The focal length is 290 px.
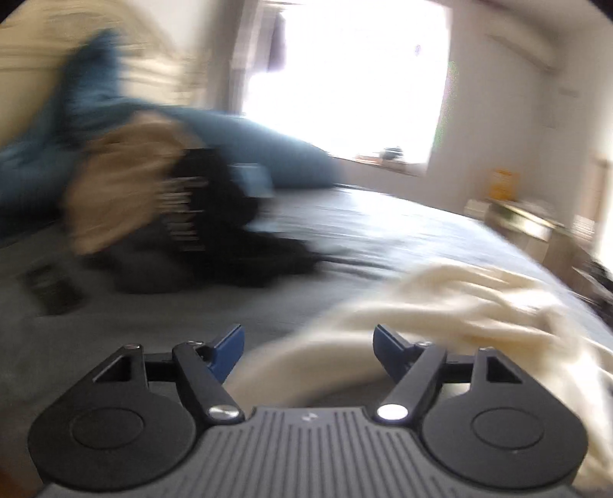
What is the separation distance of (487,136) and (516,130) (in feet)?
1.069

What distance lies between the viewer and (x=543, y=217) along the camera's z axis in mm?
1386

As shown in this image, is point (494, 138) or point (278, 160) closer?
point (278, 160)

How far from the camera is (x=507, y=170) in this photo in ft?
5.676

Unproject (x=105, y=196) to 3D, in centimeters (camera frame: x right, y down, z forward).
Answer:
(-40.4, -13.0, 45.6)

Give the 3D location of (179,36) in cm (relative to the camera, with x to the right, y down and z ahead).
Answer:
(-86.4, -150.6, 131.4)

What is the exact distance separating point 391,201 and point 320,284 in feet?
3.194

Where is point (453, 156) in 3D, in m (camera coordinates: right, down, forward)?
(1.160, -0.847, 1.978)

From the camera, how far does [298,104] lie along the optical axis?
2.579m

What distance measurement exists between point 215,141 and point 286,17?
2.400 m

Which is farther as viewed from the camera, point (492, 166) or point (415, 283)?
point (492, 166)

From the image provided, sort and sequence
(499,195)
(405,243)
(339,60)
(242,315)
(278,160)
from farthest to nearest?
(339,60)
(499,195)
(278,160)
(405,243)
(242,315)

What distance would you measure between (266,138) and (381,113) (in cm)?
199.3

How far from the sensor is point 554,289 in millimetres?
702

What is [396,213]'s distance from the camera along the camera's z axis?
1112mm

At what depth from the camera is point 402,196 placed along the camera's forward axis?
2173mm

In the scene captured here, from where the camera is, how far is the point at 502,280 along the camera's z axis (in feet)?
1.648

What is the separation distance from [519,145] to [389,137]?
1.274 metres

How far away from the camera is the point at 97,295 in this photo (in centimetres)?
33.3

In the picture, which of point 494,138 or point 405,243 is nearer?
point 405,243

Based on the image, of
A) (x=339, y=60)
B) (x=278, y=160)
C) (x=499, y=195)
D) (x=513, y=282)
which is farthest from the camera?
(x=339, y=60)

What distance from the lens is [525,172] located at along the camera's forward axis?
1.872 m

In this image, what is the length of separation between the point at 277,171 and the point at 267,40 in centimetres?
201.2
